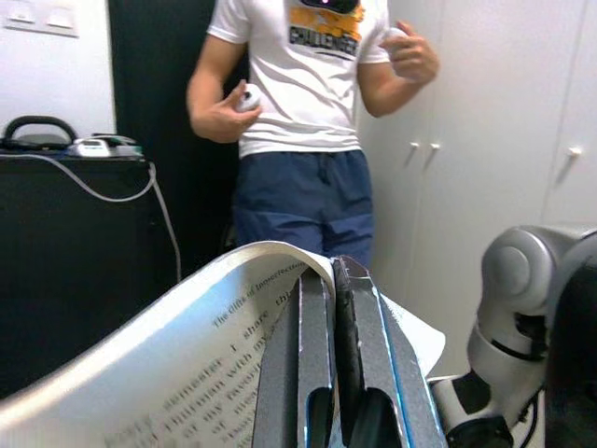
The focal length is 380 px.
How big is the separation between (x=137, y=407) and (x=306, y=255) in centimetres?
7.4

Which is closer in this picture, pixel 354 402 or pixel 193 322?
pixel 354 402

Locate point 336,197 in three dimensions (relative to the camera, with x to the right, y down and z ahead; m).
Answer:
(0.098, -0.064, 0.996)

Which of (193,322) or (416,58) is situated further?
(416,58)

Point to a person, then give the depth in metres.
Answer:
(308,140), 0.974 metres

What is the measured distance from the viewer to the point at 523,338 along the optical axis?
0.992 feet

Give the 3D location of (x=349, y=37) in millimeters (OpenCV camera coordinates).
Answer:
(135, -489, 1008)

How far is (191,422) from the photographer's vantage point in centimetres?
11.7

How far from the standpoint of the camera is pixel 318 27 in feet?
3.185

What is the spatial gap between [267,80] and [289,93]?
0.234 feet

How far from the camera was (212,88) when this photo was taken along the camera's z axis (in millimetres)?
1007

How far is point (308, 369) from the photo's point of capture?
66 mm

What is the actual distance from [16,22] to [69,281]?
2.422 ft

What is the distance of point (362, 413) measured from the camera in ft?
0.220

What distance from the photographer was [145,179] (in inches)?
37.49

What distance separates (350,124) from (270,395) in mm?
1028

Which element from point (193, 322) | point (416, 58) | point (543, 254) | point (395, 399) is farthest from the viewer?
point (416, 58)

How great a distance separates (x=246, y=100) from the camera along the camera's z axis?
2.738ft
